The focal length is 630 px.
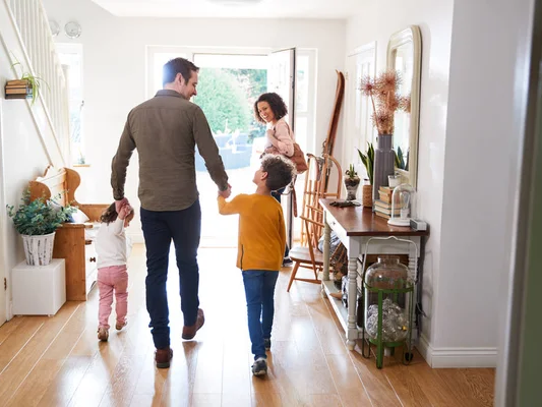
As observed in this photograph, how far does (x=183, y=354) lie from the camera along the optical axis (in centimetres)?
368

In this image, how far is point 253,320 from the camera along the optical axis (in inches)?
134

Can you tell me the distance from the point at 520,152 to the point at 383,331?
292 centimetres

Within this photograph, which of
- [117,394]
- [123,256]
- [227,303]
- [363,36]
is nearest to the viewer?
[117,394]

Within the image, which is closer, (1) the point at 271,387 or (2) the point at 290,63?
(1) the point at 271,387

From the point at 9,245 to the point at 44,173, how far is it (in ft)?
2.61

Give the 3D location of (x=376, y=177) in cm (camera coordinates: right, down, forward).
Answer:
(69, -17, 413)

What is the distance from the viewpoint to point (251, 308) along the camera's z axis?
340cm

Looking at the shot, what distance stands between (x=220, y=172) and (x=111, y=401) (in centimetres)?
127

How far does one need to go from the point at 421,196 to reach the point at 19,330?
2672 mm

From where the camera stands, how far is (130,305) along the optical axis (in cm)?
464

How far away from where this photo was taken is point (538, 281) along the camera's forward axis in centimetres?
74

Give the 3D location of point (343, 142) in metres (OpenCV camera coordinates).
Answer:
(0.76, -0.64, 6.62)

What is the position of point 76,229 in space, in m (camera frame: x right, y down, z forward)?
(-1.41, 0.19, 4.56)

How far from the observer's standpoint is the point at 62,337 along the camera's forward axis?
155 inches

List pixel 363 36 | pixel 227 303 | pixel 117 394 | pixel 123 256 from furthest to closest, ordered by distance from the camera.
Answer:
pixel 363 36, pixel 227 303, pixel 123 256, pixel 117 394

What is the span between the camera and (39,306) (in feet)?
14.2

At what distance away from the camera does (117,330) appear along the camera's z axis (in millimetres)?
4059

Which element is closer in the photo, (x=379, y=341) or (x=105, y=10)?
(x=379, y=341)

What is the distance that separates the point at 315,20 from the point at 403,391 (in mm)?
4435

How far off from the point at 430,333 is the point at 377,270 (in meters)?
0.48

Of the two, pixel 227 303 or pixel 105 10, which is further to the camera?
pixel 105 10

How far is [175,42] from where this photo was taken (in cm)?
664
